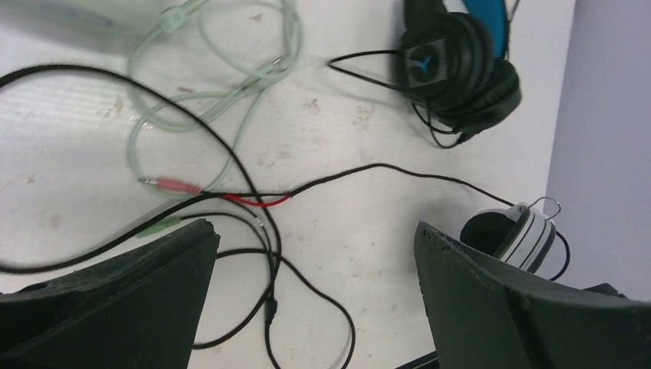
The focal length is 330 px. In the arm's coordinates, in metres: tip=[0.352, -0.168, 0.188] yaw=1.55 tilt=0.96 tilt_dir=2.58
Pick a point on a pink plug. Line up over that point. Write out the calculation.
Pink plug: pixel (170, 184)
Where the gripper would land: (203, 190)
Offset right in the picture ≈ -0.026 m
Offset up in the picture ≈ 0.006 m
Picture right, in the arm's axes = (cos(yaw), sin(yaw)) = (cos(1.55), sin(1.55)) = (0.021, 1.000)
Picture up, in the arm's axes = (-sin(yaw), cos(yaw)) = (-1.000, 0.021)
Move = offset right * picture right + offset up * picture up = -0.026 * (0.021, 1.000) + 0.006 * (-1.000, 0.021) = (-0.007, -0.026) m
Target = tip + move = (0.352, -0.168) + (-0.007, -0.026) = (0.345, -0.194) m
Length of the move = sqrt((-0.007)^2 + (-0.026)^2) = 0.027 m
Lined up already (within 0.02 m)? 0.027 >= 0.02, so no
